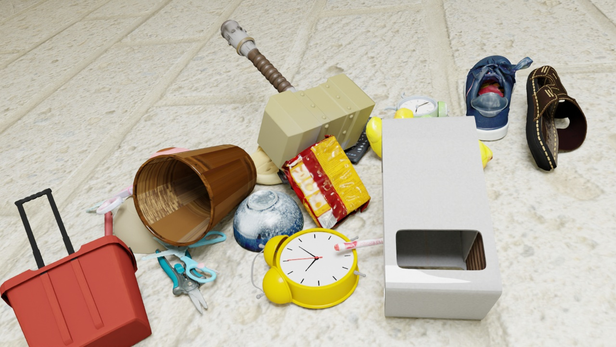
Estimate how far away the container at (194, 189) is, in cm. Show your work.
Edges: (132, 183), (256, 182)
Actual size parallel to the image plane: about 19.2 cm
Size in the image = sqrt((256 - 132)^2 + (183 - 182)^2) = 124 px
Focal length: about 440 px
Distance from the camera = focal length * actual size / size in the image = 440 * 19.2 / 124 = 68.1 cm
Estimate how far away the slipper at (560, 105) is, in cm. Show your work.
Edges: (534, 69), (571, 151)
Actual size parallel to the image plane: about 15.6 cm
Size in the image = sqrt((571 - 534)^2 + (151 - 69)^2) = 90 px
Distance from the camera = focal length * actual size / size in the image = 440 * 15.6 / 90 = 76.3 cm
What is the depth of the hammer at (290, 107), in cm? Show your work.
Edges: (221, 30), (374, 106)
Actual size parallel to the image plane: about 30.4 cm
Size in the image = sqrt((374 - 221)^2 + (106 - 30)^2) = 171 px
Distance from the camera = focal length * actual size / size in the image = 440 * 30.4 / 171 = 78.2 cm
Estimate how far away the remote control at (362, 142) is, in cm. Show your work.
Edges: (380, 118), (349, 159)
Actual size parallel to the image plane: about 9.8 cm
Size in the image = sqrt((380 - 349)^2 + (159 - 118)^2) = 51 px
Distance from the camera = focal length * actual size / size in the image = 440 * 9.8 / 51 = 84.5 cm
